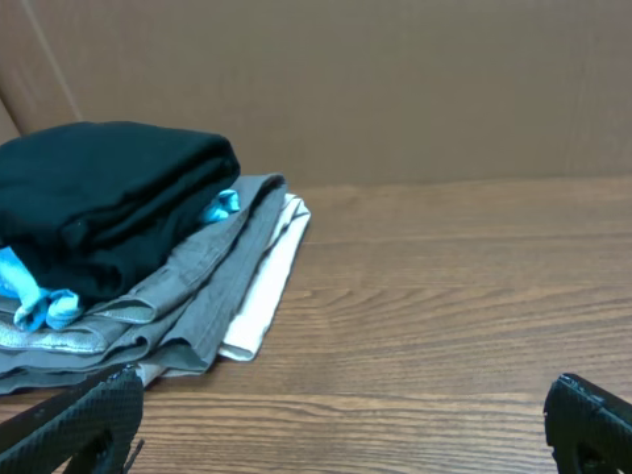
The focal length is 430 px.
**How far away from the viewer does the point at (x=495, y=54) sit in meters? Return JSON.**
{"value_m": 0.500}

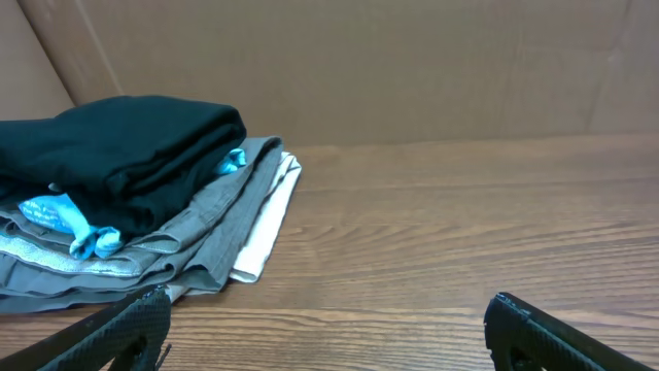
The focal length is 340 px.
**How far away from the viewer does the point at (x=62, y=267) sit in meters? Return JSON.**
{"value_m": 0.305}

